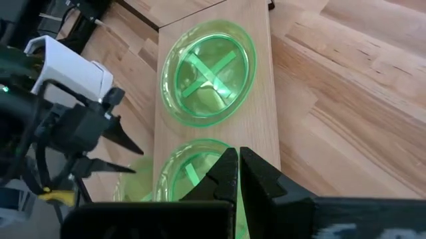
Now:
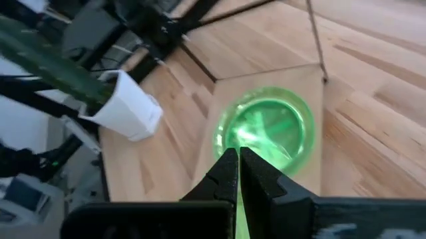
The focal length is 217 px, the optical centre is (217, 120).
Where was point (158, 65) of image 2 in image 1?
[96, 26]
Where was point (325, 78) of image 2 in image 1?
[270, 2]
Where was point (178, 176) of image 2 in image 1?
[142, 140]
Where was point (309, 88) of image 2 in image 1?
[254, 15]
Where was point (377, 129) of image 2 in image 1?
[327, 47]
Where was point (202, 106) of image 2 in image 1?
[151, 62]
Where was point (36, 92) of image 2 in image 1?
out of view
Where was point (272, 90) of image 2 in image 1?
[216, 25]
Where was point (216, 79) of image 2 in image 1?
[159, 28]
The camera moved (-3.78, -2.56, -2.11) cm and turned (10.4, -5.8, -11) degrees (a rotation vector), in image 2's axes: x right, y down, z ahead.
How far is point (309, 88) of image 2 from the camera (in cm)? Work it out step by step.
In image 1: (254, 15)
Lens distortion: small
Without the rotation = (254, 15) rotated by (-10.4, 5.8, 11) degrees = (289, 68)
Parallax in x = 289 - 309 = -20 px
Pixels from centre = 289 - 217 = 72 px
Depth = (focal length * move right - pixels from centre * move ahead) / parallax = (217 * (-3.78) - 72 * (-2.11)) / (-20) = (-820.26 - (-151.92)) / (-20) = -668.34 / (-20) = 33.4 cm
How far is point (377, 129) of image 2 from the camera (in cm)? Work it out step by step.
In image 1: (327, 47)
Lens distortion: small
Without the rotation = (327, 47) rotated by (-10.4, 5.8, 11) degrees = (360, 110)
Parallax in y = 110 - 129 = -19 px
Pixels from centre = 110 - 120 = -10 px
Depth = (focal length * move down - pixels from centre * move ahead) / parallax = (217 * (-2.56) - (-10) * (-2.11)) / (-19) = (-555.52 - 21.1) / (-19) = -576.62 / (-19) = 30.3 cm
